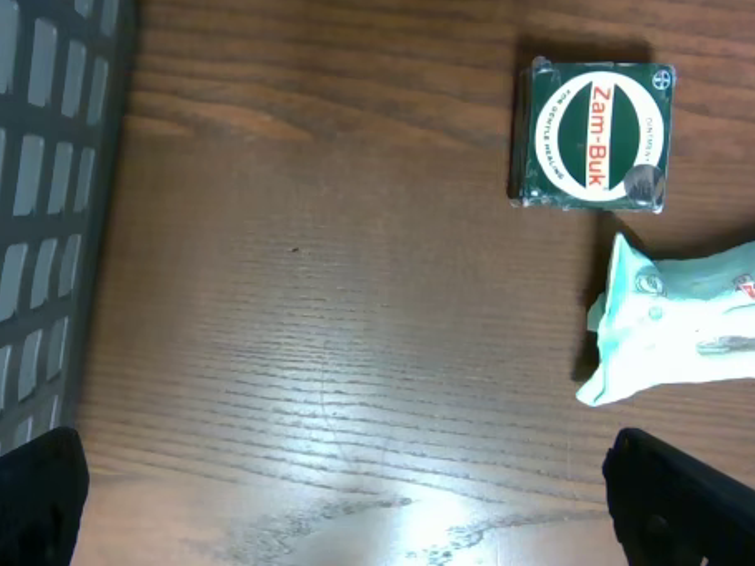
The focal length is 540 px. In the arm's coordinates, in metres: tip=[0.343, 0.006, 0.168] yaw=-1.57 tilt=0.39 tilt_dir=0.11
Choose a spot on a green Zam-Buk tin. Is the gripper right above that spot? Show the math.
Green Zam-Buk tin: at (593, 120)
Where the gripper would land: (353, 312)
Offset right in the picture: about 0.103 m
Offset up in the picture: about 0.090 m
Picture right, in the arm's axes = (cos(yaw), sin(yaw)) = (cos(-1.57), sin(-1.57)) = (0.001, -1.000)
Picture up, in the arm's axes = (-sin(yaw), cos(yaw)) = (1.000, 0.001)
Move = offset right * picture right + offset up * picture up = 0.103 * (0.001, -1.000) + 0.090 * (1.000, 0.001) = (0.090, -0.103) m
Target = tip + move = (0.343, 0.006) + (0.090, -0.103) = (0.433, -0.097) m
Length of the move = sqrt(0.090^2 + (-0.103)^2) = 0.137 m
Lined up (within 0.02 m)? 0.137 >= 0.02, so no
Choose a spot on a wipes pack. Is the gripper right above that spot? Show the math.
Wipes pack: at (744, 312)
Where the gripper would land: (353, 312)
Offset right in the picture: about 0.165 m
Offset up in the picture: about 0.009 m
Picture right, in the arm's axes = (cos(yaw), sin(yaw)) = (cos(-1.57), sin(-1.57)) = (0.001, -1.000)
Picture up, in the arm's axes = (-sin(yaw), cos(yaw)) = (1.000, 0.001)
Move = offset right * picture right + offset up * picture up = 0.165 * (0.001, -1.000) + 0.009 * (1.000, 0.001) = (0.009, -0.165) m
Target = tip + move = (0.343, 0.006) + (0.009, -0.165) = (0.352, -0.159) m
Length of the move = sqrt(0.009^2 + (-0.165)^2) = 0.165 m
Lined up (within 0.02 m)? 0.165 >= 0.02, so no
